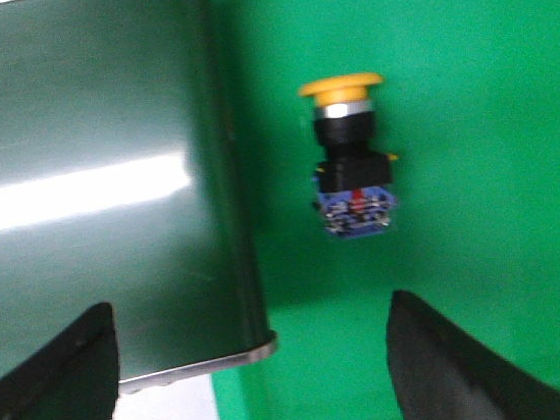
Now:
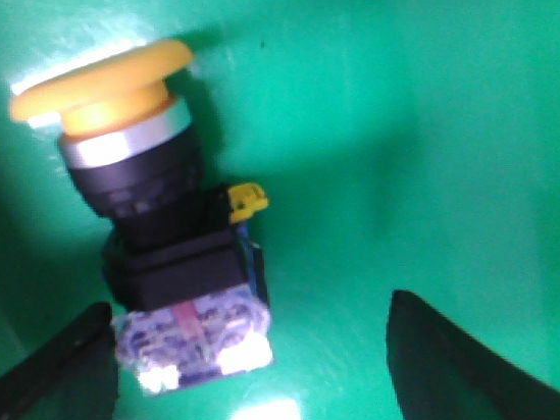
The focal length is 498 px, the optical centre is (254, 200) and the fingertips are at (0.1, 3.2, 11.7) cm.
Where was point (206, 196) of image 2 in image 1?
[372, 151]
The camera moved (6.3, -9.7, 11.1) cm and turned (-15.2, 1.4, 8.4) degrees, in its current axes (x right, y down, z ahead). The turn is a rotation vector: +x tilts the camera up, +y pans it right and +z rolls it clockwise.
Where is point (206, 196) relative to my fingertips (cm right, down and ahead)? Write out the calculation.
In image 1: (372, 151)
Lens distortion: small
Without the rotation = (372, 151) rotated by (15.2, -1.4, -8.4) degrees = (348, -6)
Disparity in y = -6 - 196 = -202 px
Pixels from centre = -6 - 200 = -206 px
Depth = (focal length * move down - pixels from centre * move ahead) / disparity = (498 * (-9.7) - (-206) * 11.1) / (-202) = (-4830.6 - (-2286.6)) / (-202) = -2544 / (-202) = 12.6 cm
Right of the camera = (x - centre x) * depth / focal length = (206 - 254) * 12.6 / 498 = -1.2 cm
Down from the camera = (y - centre y) * depth / focal length = (196 - 200) * 12.6 / 498 = -0.1 cm
Offset = (right, down, depth) - fingertips = (-1.2, -0.1, 12.6) - (0.1, 3.2, 11.7) = (-1.3, -3.3, 0.9) cm
Would the fingertips close on that exact spot? no
